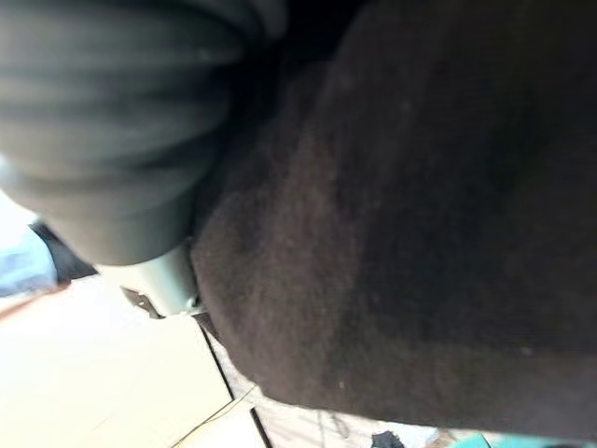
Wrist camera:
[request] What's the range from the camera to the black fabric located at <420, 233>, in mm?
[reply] about 83 mm
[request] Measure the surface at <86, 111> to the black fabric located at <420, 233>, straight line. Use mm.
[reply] about 100 mm
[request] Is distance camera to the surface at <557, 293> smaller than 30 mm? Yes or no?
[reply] no
